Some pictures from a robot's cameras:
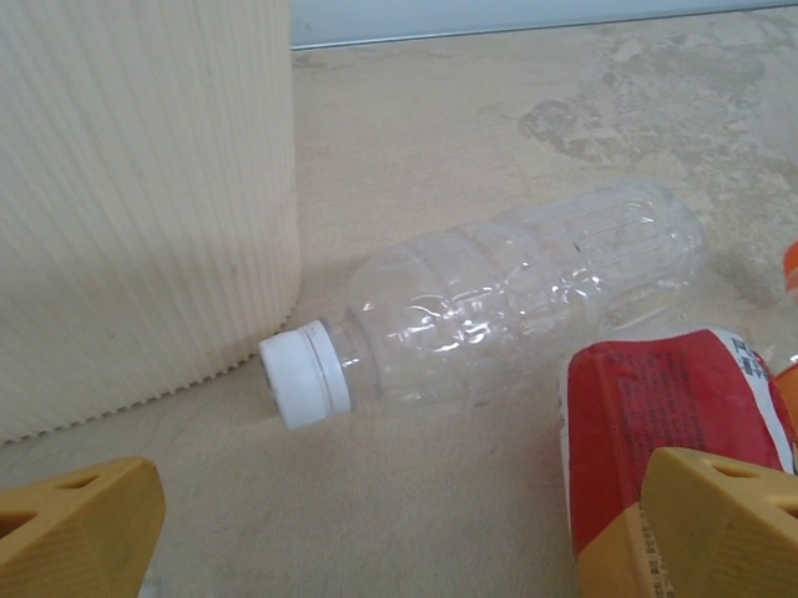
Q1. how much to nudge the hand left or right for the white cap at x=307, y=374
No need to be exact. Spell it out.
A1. left by one inch

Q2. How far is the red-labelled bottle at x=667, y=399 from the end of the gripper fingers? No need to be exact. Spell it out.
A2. three inches

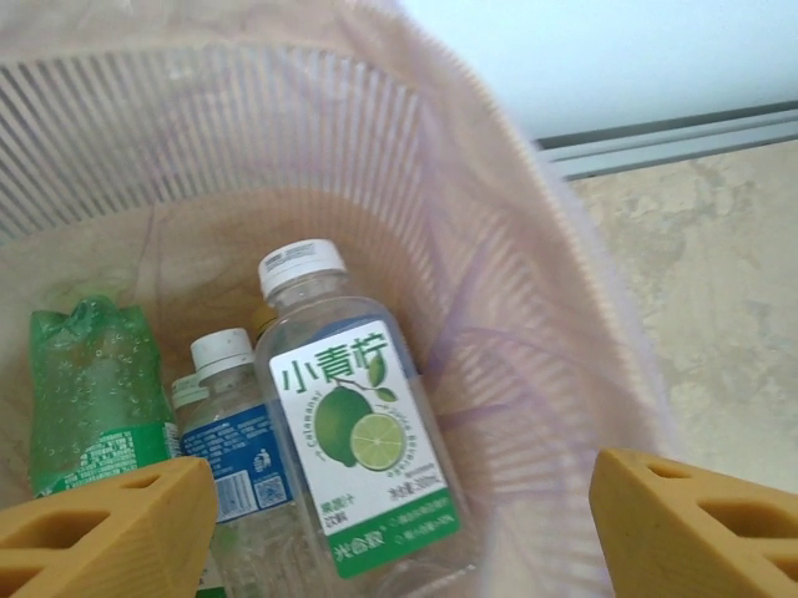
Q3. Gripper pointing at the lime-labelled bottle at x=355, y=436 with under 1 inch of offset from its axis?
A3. no

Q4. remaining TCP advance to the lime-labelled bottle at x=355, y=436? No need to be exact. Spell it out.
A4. three inches

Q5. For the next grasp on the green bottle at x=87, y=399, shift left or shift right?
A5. left

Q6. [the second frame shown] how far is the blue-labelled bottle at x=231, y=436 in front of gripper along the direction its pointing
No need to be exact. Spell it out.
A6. four inches

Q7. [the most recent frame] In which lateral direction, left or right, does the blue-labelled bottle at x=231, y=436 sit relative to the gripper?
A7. left

